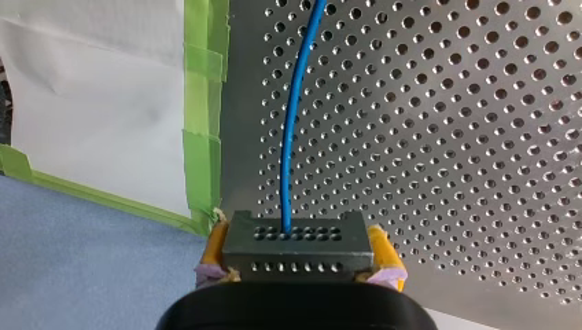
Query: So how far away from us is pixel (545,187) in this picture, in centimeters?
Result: About 35 centimeters
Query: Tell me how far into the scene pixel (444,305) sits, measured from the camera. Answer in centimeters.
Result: About 46 centimeters
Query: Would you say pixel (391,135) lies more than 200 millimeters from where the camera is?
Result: Yes
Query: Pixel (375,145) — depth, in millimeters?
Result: About 375 millimeters
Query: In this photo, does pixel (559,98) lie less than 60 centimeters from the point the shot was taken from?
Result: Yes
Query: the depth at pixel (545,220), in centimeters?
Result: About 37 centimeters
